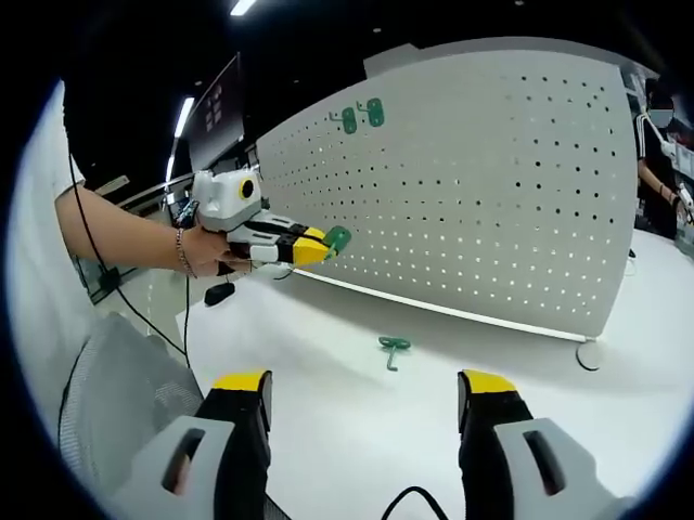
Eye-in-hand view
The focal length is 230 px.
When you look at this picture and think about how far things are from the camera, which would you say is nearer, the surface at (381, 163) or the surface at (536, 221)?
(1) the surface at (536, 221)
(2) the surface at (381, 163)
(1)
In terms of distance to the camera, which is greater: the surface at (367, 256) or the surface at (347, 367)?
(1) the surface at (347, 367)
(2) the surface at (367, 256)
(2)
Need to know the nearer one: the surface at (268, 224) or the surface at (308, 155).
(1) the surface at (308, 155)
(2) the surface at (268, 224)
(2)
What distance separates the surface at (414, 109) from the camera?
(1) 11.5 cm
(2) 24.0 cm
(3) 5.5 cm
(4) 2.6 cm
(2)
